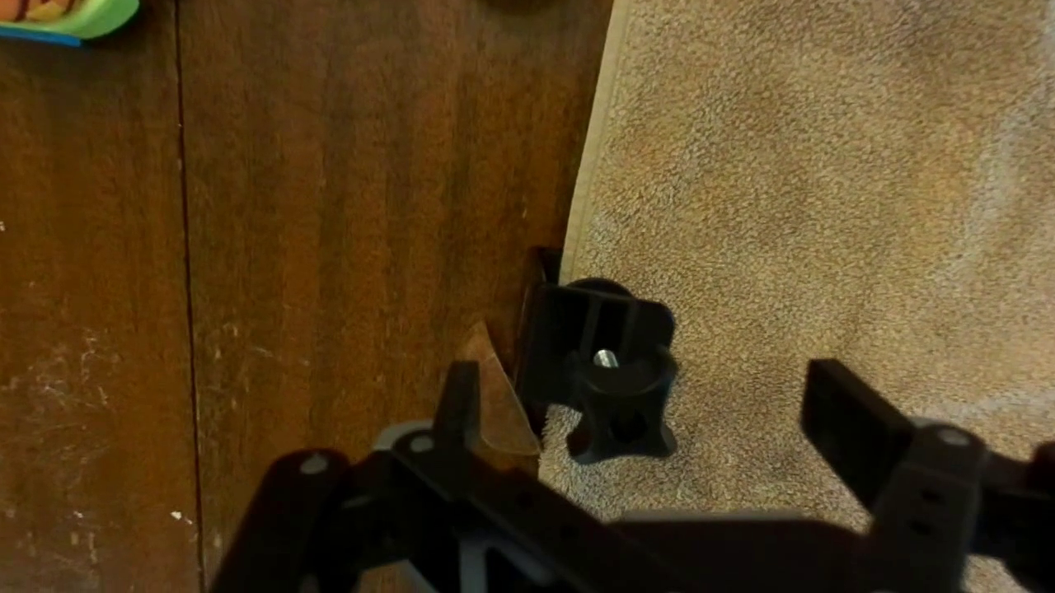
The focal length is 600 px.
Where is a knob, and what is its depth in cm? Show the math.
Pixel: (623, 403)
Edges: (575, 404), (665, 404)
Apparent size = 665 - 575 = 90 px
Physical size ~ 3.4 cm
Distance = focal length * physical size / apparent size = 600 * 3.4 / 90 = 22.7 cm
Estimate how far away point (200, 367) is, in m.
0.29
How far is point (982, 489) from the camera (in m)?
0.10
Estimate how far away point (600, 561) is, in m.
0.08
